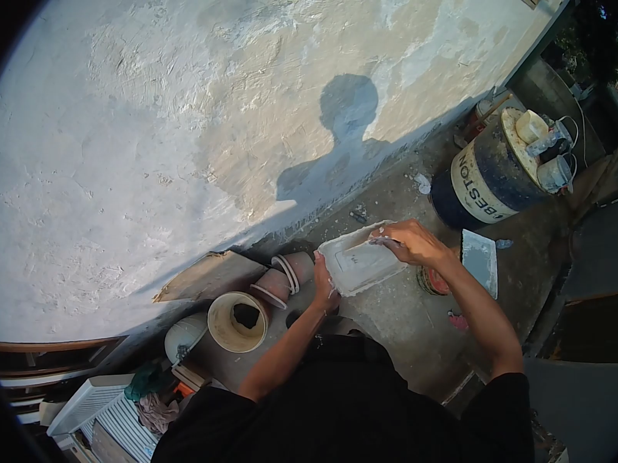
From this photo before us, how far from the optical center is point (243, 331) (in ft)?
4.53

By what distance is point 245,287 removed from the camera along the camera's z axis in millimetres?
1320

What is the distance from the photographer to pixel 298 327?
43.1 centimetres

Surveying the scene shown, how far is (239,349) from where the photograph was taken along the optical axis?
104.7cm

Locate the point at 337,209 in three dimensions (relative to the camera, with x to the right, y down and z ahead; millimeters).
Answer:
(189, -143, 1548)

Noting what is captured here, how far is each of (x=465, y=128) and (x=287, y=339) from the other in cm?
254.6

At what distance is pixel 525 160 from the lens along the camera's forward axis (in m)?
0.77

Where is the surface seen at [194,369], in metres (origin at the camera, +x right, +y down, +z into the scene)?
(-0.789, 0.915, 1.252)

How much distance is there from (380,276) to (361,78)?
0.51m

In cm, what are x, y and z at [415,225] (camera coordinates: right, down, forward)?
(17.5, -1.0, 36.4)

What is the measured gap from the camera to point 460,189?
1284mm

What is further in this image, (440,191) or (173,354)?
(440,191)

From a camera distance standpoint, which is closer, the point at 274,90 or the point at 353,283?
the point at 274,90

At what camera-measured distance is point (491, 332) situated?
270 millimetres

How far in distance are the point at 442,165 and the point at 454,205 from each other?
0.53 m

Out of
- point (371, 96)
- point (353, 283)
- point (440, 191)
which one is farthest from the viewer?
point (440, 191)

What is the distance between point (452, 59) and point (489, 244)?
40.84 inches

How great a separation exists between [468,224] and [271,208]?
137.5 centimetres

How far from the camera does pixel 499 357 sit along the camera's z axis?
0.25 metres

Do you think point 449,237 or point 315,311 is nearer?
point 315,311

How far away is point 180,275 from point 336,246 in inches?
25.71

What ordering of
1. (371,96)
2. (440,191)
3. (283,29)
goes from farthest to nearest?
1. (440,191)
2. (371,96)
3. (283,29)

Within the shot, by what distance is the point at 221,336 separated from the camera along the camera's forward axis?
3.648 ft
